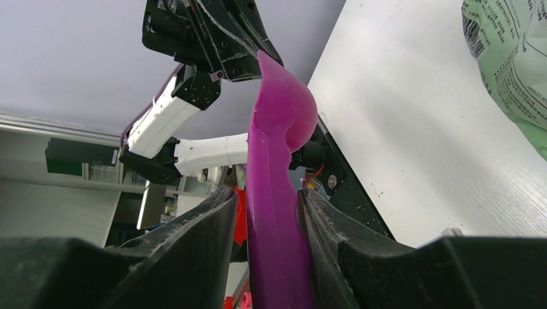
Measured along the approach axis, the fingertips are short of the magenta plastic scoop near (284, 119) by 0.040 m.
The off-center distance of the magenta plastic scoop near (284, 119) from the gripper centerline is 0.010 m right.
